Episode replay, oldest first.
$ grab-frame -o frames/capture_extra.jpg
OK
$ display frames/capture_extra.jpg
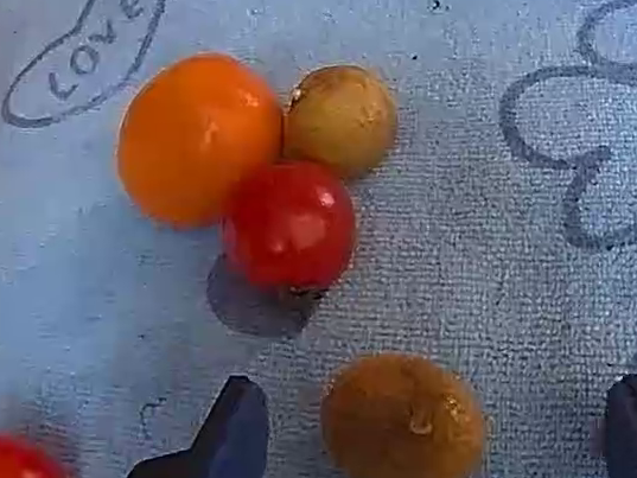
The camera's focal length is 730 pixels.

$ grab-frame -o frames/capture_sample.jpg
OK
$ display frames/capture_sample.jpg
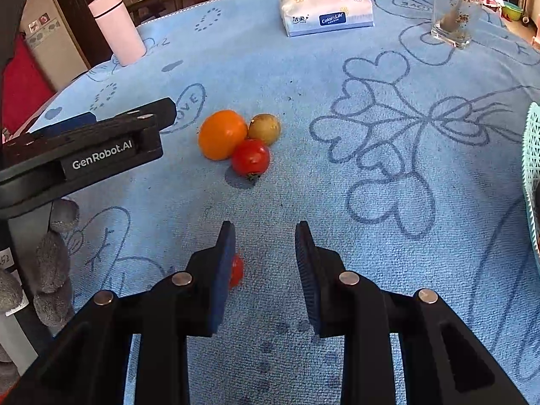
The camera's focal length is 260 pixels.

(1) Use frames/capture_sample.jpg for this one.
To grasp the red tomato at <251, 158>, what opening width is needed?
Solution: 2.8 centimetres.
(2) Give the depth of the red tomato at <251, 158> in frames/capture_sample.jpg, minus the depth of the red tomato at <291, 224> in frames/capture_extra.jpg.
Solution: 4.3 centimetres.
